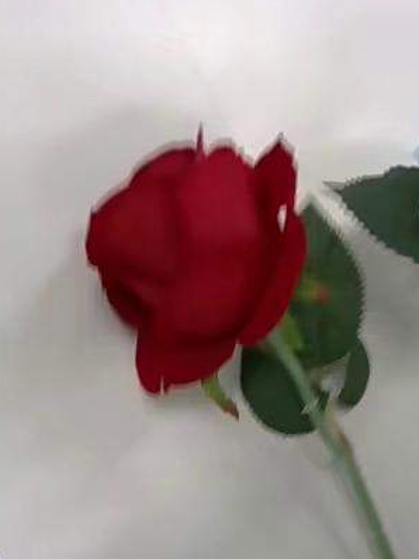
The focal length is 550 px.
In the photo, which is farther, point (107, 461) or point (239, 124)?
point (239, 124)

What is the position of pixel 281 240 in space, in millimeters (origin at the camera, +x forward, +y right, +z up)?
(179, 24, 12)

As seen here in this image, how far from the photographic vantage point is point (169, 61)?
266mm

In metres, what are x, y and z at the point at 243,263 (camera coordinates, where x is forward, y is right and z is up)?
(0.175, 0.011, 0.005)

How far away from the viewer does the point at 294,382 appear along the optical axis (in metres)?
0.233

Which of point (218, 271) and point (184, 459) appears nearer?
point (218, 271)

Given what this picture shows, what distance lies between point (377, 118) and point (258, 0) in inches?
3.77

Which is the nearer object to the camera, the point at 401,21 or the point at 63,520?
the point at 63,520

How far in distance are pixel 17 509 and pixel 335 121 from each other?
0.248 m

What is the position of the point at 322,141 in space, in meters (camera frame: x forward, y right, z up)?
(0.301, 0.062, 0.076)

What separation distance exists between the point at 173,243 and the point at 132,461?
0.092 metres

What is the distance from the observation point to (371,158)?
318 millimetres

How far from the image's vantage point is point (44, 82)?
0.234 meters

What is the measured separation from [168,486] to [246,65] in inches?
8.24

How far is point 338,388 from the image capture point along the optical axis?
0.248 metres

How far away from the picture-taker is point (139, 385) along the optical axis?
8.67 inches

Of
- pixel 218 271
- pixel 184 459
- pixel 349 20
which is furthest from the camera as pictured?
pixel 349 20

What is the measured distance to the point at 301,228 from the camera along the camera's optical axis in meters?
0.175

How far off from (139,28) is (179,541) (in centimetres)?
22.6

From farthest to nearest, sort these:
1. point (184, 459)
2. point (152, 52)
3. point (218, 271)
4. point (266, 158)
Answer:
point (152, 52), point (184, 459), point (266, 158), point (218, 271)

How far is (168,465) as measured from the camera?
0.217 m

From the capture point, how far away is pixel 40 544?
19.0cm

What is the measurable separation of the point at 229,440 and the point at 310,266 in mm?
82
